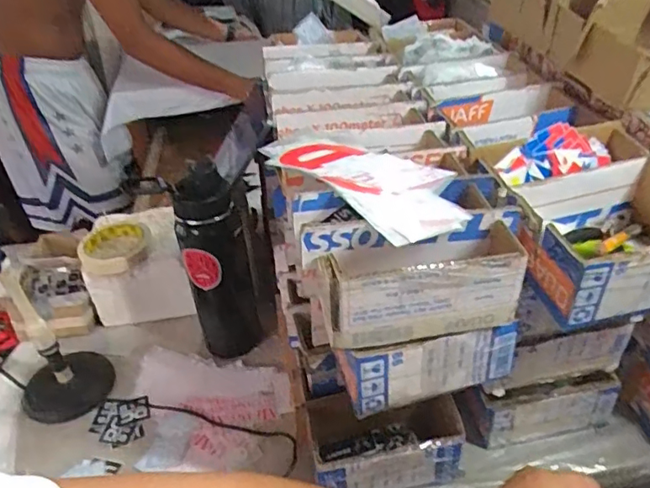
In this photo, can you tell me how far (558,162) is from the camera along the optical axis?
532 mm

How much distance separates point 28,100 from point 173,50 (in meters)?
0.429

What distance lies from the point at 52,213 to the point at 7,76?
425mm

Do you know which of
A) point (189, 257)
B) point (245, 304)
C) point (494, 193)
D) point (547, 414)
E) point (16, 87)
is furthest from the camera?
point (16, 87)

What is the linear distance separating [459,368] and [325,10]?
1900 millimetres

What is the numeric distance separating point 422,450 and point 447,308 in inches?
7.91

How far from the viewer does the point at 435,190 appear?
0.471 metres

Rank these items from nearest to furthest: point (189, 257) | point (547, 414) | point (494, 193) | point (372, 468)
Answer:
point (494, 193) < point (372, 468) < point (547, 414) < point (189, 257)

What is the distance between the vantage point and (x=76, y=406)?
711 mm

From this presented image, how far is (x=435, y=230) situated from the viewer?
42.8 cm

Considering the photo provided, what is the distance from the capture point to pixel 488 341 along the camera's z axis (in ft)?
1.518

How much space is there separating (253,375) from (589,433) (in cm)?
42.5

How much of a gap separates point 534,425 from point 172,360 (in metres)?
0.485

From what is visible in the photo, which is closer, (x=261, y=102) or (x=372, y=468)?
(x=372, y=468)

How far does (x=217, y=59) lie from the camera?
205.9cm

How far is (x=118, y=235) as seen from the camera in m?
0.819

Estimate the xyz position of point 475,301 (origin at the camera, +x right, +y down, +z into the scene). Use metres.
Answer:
(0.118, 0.045, 0.425)

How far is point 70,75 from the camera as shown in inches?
54.74

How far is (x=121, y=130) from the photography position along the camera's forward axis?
146.4cm

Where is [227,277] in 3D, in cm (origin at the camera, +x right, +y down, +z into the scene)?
(-12.4, 4.3, 70.9)

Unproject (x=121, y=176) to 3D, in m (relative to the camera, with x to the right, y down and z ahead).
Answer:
(-0.558, -0.186, 1.537)

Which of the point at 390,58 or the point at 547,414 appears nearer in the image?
the point at 547,414

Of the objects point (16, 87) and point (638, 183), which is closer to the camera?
point (638, 183)
